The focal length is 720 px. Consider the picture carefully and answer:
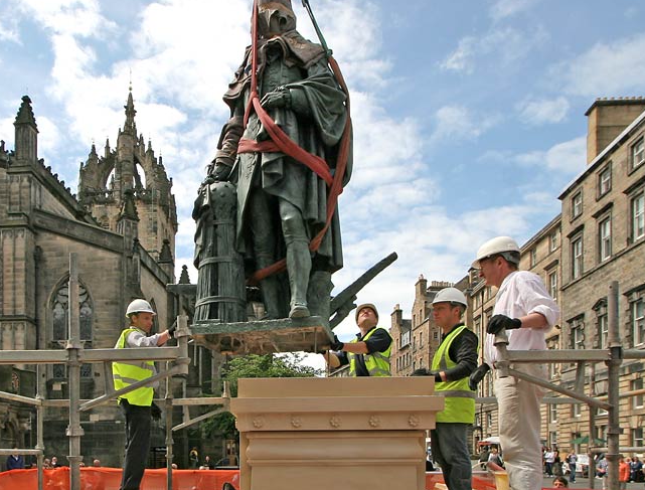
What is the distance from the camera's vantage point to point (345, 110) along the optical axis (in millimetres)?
5425

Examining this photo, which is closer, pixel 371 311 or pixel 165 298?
pixel 371 311

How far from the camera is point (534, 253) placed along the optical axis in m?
44.4

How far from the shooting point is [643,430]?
29569mm

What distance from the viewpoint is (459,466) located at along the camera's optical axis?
14.3 ft

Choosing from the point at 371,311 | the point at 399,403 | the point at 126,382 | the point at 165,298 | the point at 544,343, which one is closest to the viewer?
the point at 399,403

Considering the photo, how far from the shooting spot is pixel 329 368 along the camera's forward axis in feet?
18.4

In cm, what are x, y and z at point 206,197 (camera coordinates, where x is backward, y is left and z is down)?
(-515, 84, -34)

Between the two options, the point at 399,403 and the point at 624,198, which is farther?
the point at 624,198

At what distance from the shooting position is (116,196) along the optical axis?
54.0 m

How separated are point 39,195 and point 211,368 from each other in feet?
47.0

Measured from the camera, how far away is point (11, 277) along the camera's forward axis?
3143 cm

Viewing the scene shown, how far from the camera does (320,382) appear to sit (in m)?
3.50

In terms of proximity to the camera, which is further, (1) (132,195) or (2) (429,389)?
(1) (132,195)

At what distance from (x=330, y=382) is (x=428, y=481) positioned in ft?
15.9

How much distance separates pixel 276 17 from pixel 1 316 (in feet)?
97.0

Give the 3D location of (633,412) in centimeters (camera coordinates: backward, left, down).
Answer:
(-715, -297, 161)

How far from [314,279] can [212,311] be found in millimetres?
810

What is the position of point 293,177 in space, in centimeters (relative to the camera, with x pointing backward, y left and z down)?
(-501, 21, -47)

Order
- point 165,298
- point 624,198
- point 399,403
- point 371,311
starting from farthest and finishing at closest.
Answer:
point 165,298 > point 624,198 > point 371,311 > point 399,403

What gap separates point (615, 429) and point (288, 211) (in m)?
2.42

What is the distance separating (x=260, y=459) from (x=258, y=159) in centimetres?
237

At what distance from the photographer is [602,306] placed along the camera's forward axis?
33.1 m
